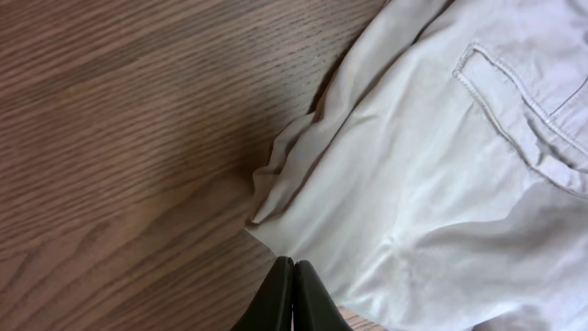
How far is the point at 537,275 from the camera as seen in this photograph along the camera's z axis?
0.16m

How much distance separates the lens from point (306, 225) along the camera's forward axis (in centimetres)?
15.6

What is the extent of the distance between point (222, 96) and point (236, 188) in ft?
0.20

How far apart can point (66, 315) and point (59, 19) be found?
0.19 m

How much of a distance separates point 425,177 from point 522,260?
0.07 meters

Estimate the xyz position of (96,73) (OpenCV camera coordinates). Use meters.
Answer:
(-0.119, -0.056, 0.177)

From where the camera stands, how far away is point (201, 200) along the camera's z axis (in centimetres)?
19.6

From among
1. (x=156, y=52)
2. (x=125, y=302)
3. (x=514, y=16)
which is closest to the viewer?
(x=514, y=16)

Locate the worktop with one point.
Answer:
(120, 109)

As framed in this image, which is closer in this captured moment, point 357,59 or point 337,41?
point 357,59

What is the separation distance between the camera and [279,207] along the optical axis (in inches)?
6.01

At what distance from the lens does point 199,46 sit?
17.9cm

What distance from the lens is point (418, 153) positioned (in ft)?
0.53

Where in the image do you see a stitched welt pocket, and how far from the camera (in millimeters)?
(524, 119), 166 millimeters

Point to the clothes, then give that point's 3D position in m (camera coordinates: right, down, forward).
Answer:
[441,184], at (0.081, 0.010, 0.165)

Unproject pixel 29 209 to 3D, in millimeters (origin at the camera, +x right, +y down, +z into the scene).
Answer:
(-169, 27, 188)

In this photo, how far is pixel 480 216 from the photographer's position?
17.1 centimetres

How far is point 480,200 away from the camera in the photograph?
17.0 centimetres

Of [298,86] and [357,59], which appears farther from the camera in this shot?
[298,86]

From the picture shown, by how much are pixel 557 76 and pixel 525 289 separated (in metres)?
0.12
